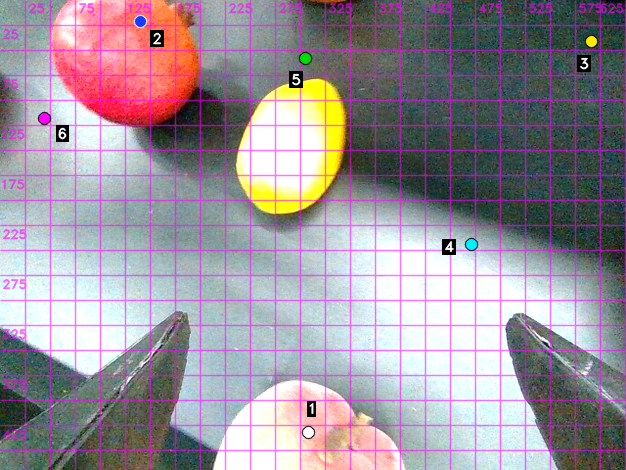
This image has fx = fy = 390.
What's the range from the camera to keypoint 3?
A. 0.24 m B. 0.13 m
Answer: A
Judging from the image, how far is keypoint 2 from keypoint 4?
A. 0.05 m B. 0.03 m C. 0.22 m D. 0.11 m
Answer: C
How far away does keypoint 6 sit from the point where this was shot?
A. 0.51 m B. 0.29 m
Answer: B
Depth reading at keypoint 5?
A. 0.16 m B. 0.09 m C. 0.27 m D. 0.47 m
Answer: C
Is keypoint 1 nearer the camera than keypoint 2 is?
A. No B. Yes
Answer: B
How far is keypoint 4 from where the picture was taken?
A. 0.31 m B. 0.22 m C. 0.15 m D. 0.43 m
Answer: B
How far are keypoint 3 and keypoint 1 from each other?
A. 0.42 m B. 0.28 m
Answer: B
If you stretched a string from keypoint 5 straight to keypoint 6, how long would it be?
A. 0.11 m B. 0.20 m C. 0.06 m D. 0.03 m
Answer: B
